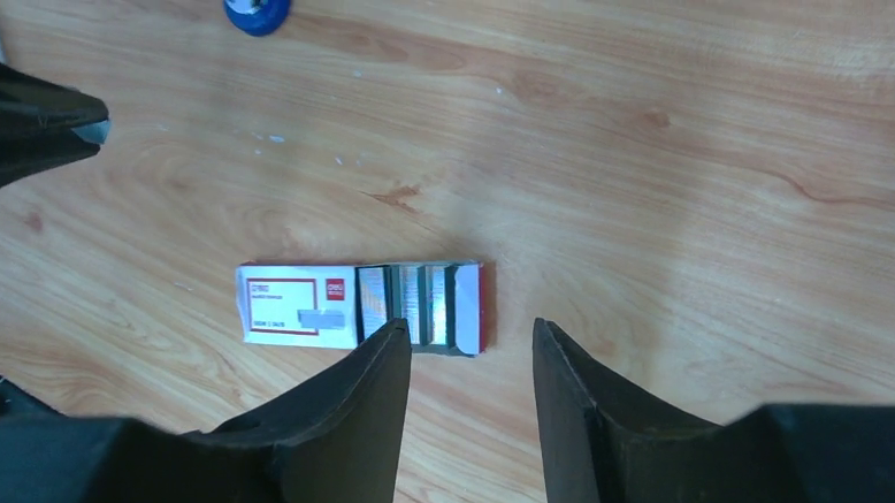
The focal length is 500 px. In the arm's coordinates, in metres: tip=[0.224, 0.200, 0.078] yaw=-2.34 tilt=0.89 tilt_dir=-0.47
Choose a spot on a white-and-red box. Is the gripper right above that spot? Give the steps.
White-and-red box: at (360, 306)
Where the gripper would land: (510, 309)
Error right in the picture: about -0.068 m
Error up in the picture: about 0.000 m
Picture right, in the arm's axes = (cos(yaw), sin(yaw)) = (cos(-2.34), sin(-2.34)) = (-0.696, -0.718)
Picture up, in the arm's axes = (-sin(yaw), cos(yaw)) = (0.718, -0.696)
Move = error right * picture right + error up * picture up = -0.068 * (-0.696, -0.718) + 0.000 * (0.718, -0.696) = (0.047, 0.049) m
New position = tip + move = (0.224, 0.200) + (0.047, 0.049) = (0.271, 0.249) m
Length of the move = sqrt(0.047^2 + 0.049^2) = 0.068 m
Lined up (within 0.02 m)? 0.068 >= 0.02, so no
